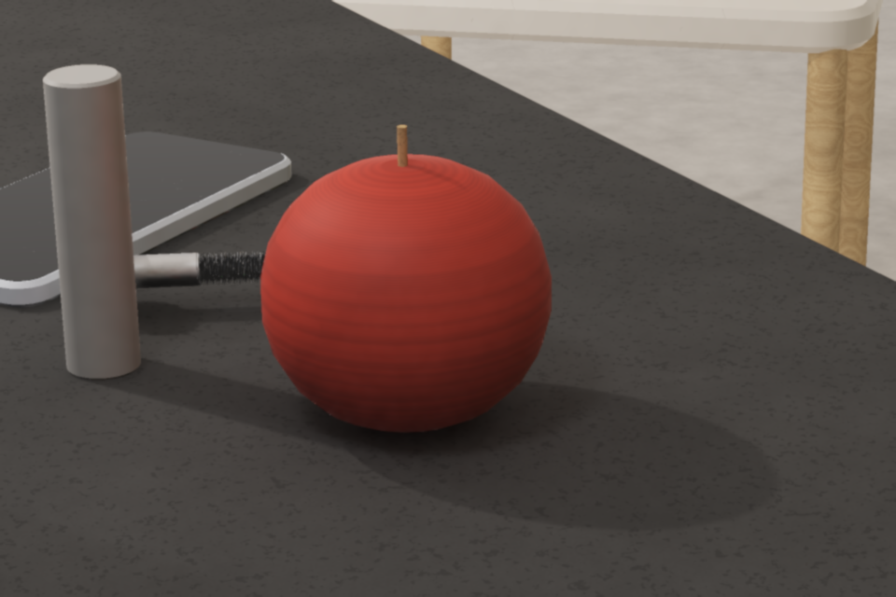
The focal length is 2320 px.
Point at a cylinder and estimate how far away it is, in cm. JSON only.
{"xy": [92, 220], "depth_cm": 61.7}
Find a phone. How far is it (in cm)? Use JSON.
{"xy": [160, 204], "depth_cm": 74.8}
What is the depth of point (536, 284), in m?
0.580
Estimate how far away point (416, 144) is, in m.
0.832
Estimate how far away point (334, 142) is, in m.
0.836
